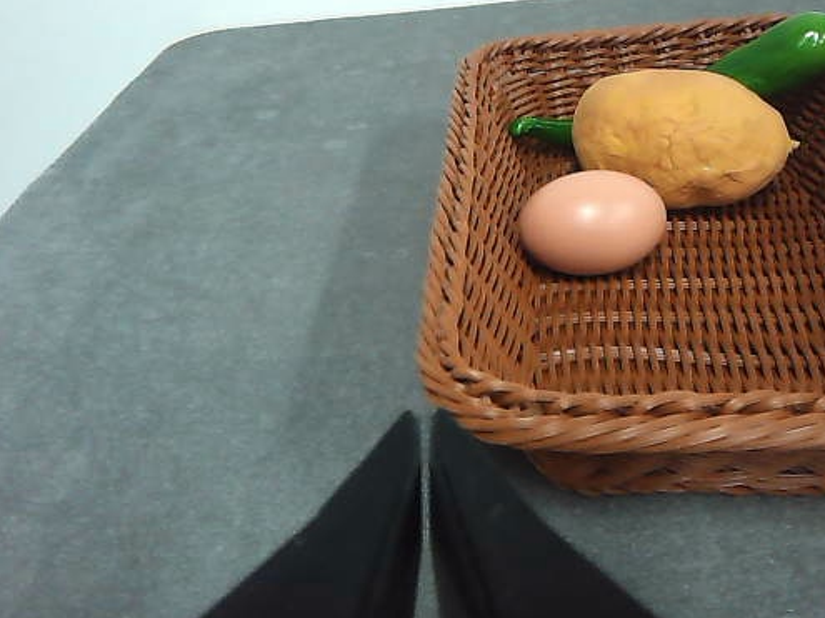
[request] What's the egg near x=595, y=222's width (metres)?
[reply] ~0.059 m
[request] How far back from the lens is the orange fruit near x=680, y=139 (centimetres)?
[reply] ~31.8 cm
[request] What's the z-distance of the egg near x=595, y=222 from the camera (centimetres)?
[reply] ~29.6 cm
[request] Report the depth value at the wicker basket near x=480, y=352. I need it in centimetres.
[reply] ~24.0 cm
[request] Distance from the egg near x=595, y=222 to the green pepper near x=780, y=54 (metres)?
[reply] ~0.143 m
